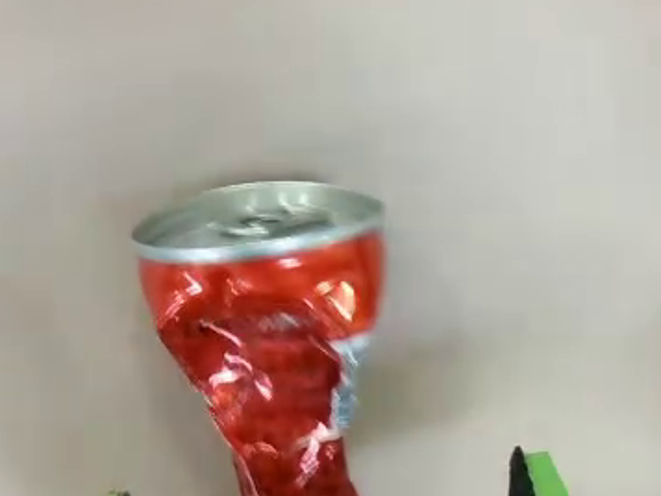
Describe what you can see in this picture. A crumpled red drink can with a silver top is seen against a plain, pale grey surface. A small part of something green and black pokes in at the bottom right. The picture is a little blurry.
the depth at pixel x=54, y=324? About 15.4 centimeters from the camera.
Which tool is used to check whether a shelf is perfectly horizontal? A spirit level
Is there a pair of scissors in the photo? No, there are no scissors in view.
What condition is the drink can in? Crushed and dented
